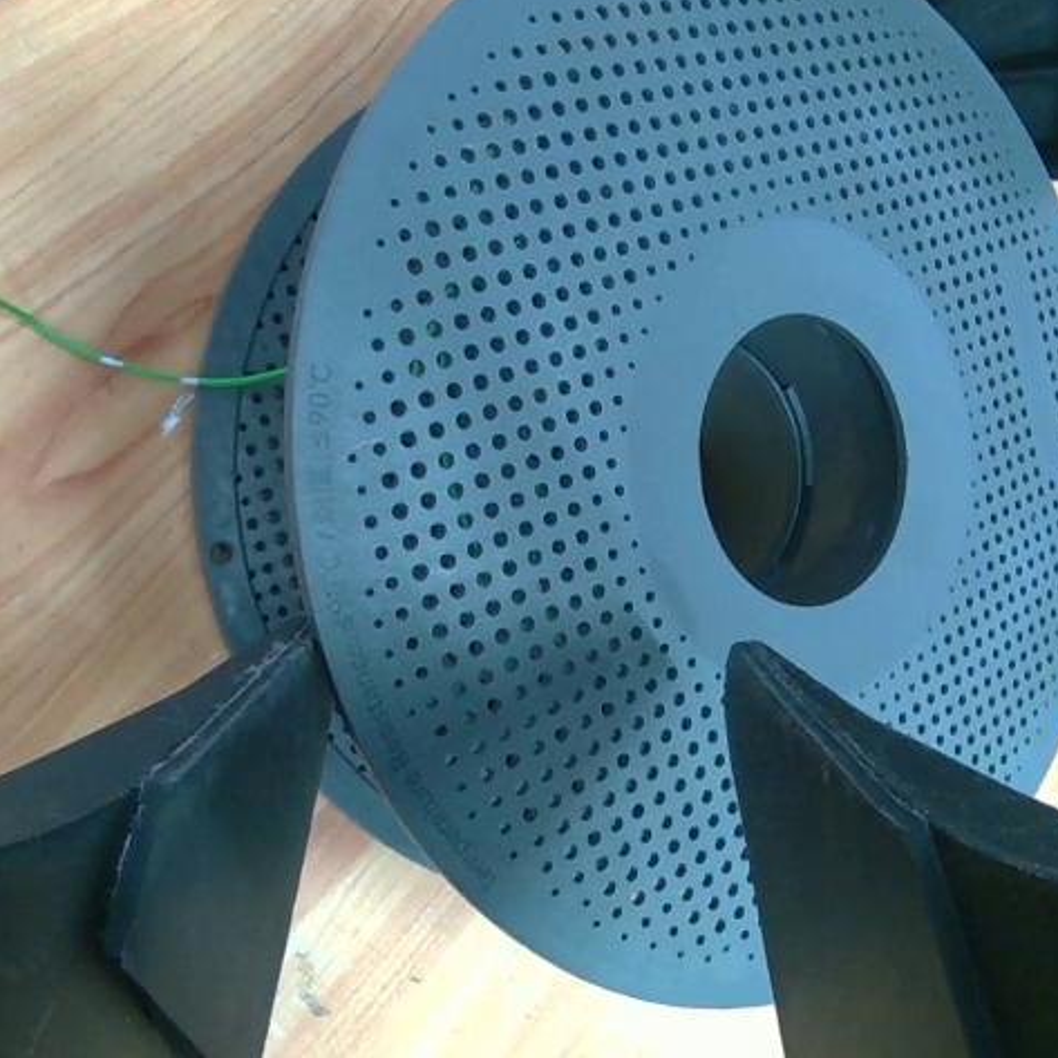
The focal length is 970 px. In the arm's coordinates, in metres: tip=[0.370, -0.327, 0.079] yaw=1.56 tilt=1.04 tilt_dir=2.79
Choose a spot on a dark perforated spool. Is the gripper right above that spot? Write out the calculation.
Dark perforated spool: pixel (242, 520)
Spot straight below the gripper: (529, 651)
Error right in the picture: about -0.031 m
Error up in the picture: about 0.023 m
Picture right, in the arm's axes = (cos(yaw), sin(yaw)) = (cos(1.56), sin(1.56)) = (0.011, 1.000)
Picture up, in the arm's axes = (-sin(yaw), cos(yaw)) = (-1.000, 0.011)
Move = error right * picture right + error up * picture up = -0.031 * (0.011, 1.000) + 0.023 * (-1.000, 0.011) = (-0.023, -0.031) m
New position = tip + move = (0.370, -0.327) + (-0.023, -0.031) = (0.347, -0.358) m
Length of the move = sqrt((-0.023)^2 + (-0.031)^2) = 0.039 m
Lined up (within 0.02 m)? 0.039 >= 0.02, so no
